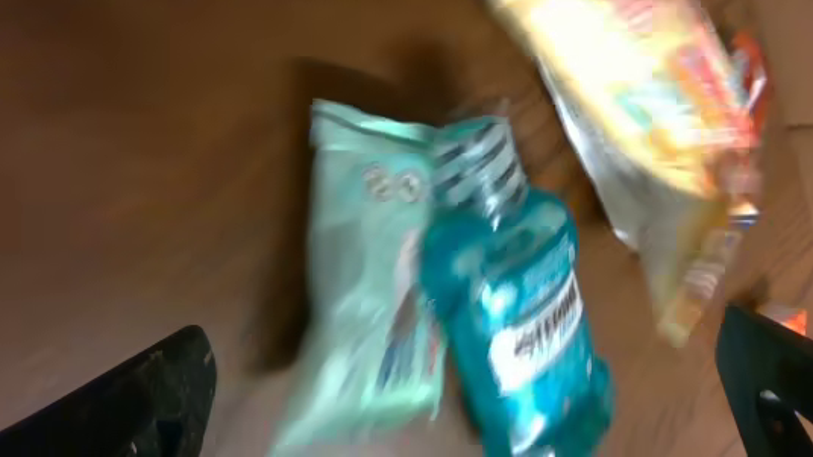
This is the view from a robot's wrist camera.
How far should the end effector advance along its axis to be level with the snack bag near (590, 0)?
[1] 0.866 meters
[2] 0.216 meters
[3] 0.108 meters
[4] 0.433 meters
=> [3]
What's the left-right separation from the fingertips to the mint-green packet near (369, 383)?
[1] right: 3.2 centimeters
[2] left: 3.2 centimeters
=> [2]
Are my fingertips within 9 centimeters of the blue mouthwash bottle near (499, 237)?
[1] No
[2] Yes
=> [1]
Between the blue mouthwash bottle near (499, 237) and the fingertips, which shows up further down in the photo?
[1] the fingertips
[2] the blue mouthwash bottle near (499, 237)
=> [1]
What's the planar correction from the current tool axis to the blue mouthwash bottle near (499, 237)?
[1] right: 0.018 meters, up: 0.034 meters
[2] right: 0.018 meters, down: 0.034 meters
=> [2]
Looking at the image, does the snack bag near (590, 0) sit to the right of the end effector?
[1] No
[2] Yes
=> [2]
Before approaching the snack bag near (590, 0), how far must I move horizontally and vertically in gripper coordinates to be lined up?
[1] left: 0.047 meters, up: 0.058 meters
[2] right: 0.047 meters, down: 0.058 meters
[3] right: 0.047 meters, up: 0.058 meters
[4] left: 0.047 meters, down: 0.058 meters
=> [3]
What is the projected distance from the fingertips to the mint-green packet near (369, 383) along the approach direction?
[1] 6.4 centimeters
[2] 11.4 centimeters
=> [1]
